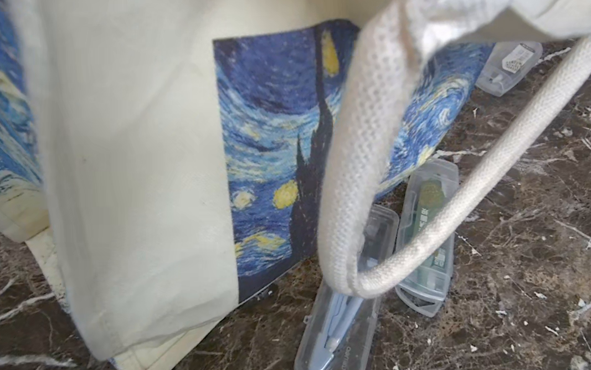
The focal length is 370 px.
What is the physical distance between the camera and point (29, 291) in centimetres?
26.9

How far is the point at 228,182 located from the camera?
0.482ft

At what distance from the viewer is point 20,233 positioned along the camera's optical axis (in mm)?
274

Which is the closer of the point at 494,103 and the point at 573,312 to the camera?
the point at 573,312

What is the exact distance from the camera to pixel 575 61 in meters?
0.145

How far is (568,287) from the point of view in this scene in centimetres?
28.7

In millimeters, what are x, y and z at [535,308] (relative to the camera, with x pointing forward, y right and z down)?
(276, 194, 93)

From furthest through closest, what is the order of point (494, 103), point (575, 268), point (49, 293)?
point (494, 103) > point (575, 268) > point (49, 293)

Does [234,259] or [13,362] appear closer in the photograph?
[234,259]

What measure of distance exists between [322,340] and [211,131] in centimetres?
16.7

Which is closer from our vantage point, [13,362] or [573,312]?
[13,362]

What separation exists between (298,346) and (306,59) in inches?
7.46

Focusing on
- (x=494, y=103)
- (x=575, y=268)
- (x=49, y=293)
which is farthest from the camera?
(x=494, y=103)

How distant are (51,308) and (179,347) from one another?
90 mm

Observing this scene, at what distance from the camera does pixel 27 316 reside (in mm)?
259

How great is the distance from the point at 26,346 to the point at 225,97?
225mm

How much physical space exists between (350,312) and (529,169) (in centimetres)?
25.1

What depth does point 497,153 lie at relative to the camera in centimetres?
16.6

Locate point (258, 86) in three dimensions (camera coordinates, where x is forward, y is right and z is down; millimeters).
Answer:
(125, -11, -30)

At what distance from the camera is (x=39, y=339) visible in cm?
25.1

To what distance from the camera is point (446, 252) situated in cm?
28.6

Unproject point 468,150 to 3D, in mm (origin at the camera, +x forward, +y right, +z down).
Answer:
(373, 183, -34)

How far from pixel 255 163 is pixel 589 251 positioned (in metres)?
0.332
